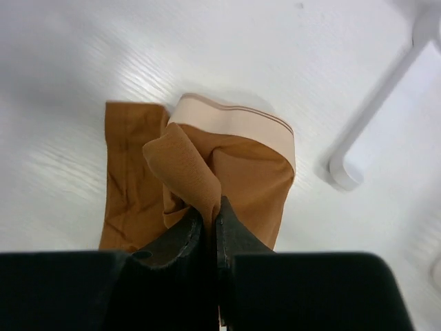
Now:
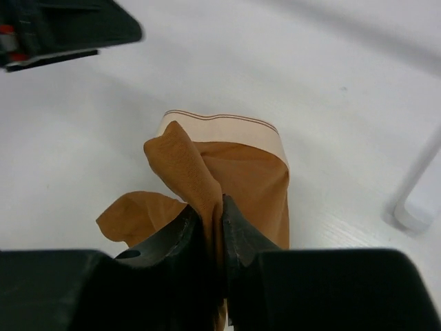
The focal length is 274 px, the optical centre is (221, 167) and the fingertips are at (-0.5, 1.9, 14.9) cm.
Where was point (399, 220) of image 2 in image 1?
[334, 177]
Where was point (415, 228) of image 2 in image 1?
[347, 187]
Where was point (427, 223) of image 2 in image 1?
[359, 182]
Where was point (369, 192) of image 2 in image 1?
[309, 144]
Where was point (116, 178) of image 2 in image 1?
out of view
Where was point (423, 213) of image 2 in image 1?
[357, 171]
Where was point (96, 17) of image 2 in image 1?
out of view
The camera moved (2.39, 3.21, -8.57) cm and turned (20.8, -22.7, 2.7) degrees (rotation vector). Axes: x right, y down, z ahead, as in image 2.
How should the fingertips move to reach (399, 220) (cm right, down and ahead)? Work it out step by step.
Match in image 1: (334, 177)
Lens distortion: small
Without the rotation = (334, 177) rotated by (-20.8, 22.7, -2.7) degrees = (523, 295)
Disparity in x = 523 - 399 = 124 px
Pixels from centre = 523 - 221 = 302 px
Depth = (focal length × move right - pixels from centre × move ahead) / disparity = (274 × 2.39 - 302 × (-8.57)) / 124 = (654.86 - (-2588.14)) / 124 = 3243 / 124 = 26.2 cm
Right of the camera ≈ 17.3 cm
Down from the camera ≈ 5.1 cm
Offset = (right, down, depth) - fingertips = (17.3, 5.1, 26.2) - (-0.5, 1.9, 14.9) = (17.8, 3.2, 11.3) cm
If I closed now, would that point be between the fingertips? no
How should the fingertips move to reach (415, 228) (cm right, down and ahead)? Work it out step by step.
Match in image 1: (347, 187)
Lens distortion: small
Without the rotation = (347, 187) rotated by (-20.8, 22.7, -2.7) degrees = (555, 312)
Disparity in x = 555 - 415 = 140 px
Pixels from centre = 555 - 221 = 334 px
Depth = (focal length × move right - pixels from centre × move ahead) / disparity = (274 × 2.39 - 334 × (-8.57)) / 140 = (654.86 - (-2862.38)) / 140 = 3517.24 / 140 = 25.1 cm
Right of the camera ≈ 18.0 cm
Down from the camera ≈ 5.7 cm
Offset = (right, down, depth) - fingertips = (18.0, 5.7, 25.1) - (-0.5, 1.9, 14.9) = (18.5, 3.8, 10.2) cm
If I closed now, would that point be between the fingertips? no
